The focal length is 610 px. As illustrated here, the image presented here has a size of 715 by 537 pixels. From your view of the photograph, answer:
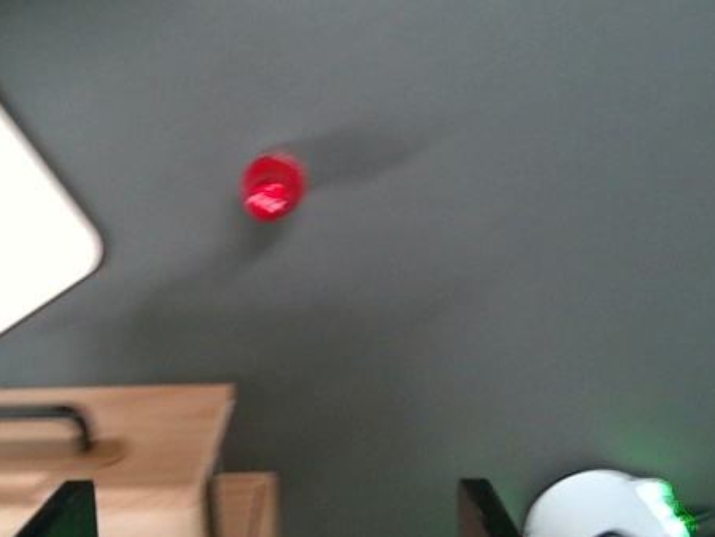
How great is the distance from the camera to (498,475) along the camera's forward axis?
2.412ft

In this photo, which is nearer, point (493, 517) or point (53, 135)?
point (493, 517)

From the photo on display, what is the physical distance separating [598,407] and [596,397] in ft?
0.04

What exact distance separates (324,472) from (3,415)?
41.0 centimetres

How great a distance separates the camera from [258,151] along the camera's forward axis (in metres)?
0.61

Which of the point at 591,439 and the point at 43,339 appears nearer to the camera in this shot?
the point at 43,339

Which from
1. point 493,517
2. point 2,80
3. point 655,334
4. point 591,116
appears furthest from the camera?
point 655,334

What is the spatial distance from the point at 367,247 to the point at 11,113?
0.38 metres

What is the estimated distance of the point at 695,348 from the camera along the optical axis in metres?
0.72

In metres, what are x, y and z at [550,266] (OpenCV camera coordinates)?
(0.204, -0.002, 0.670)

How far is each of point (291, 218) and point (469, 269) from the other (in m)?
0.20

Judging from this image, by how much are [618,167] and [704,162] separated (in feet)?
0.30

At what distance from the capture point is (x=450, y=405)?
27.70 inches

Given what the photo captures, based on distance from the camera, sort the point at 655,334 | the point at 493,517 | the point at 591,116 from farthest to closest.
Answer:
the point at 655,334
the point at 591,116
the point at 493,517

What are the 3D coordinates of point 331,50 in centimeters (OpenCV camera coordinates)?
(-2.6, -20.9, 58.8)

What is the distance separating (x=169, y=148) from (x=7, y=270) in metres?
0.21

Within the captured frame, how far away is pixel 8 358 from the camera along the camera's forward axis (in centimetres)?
63.4

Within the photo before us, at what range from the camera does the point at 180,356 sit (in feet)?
2.15

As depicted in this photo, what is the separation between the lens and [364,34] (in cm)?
58.7

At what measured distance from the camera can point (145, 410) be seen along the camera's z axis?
1.444ft

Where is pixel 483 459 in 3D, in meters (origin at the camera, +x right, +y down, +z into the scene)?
(0.147, 0.225, 0.728)

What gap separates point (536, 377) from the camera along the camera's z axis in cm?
70.5

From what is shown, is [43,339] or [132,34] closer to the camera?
[132,34]
